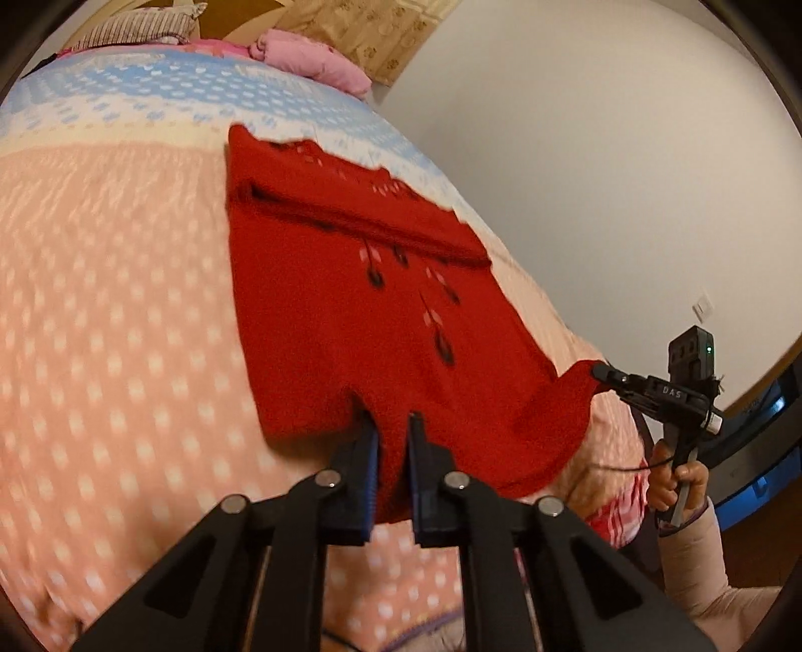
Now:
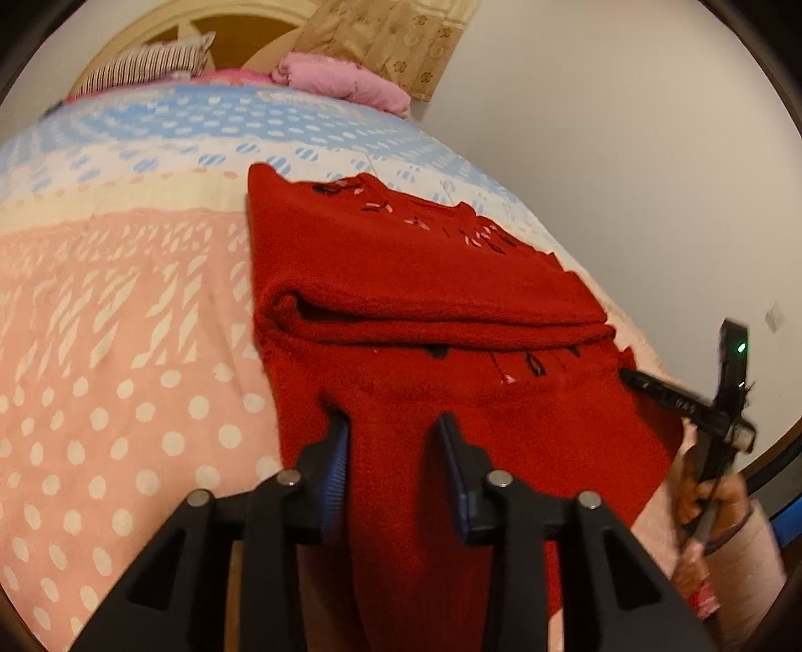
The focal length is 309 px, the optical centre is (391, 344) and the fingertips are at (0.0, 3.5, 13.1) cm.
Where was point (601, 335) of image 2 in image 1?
[475, 262]
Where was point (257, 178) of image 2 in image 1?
[235, 134]
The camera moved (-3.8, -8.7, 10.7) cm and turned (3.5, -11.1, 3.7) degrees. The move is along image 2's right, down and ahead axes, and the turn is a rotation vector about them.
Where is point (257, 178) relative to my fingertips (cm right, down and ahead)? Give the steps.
Match in image 1: (235, 134)
Lens distortion: too large to triangulate
Estimated depth: about 17.6 cm
Right of the camera: about -9.2 cm
Down from the camera: about -11.4 cm
Offset = (right, down, depth) - fingertips = (-9.2, -11.4, 17.6) - (0.0, 3.5, 13.1) = (-9.2, -14.9, 4.5) cm
Between the fingers? no
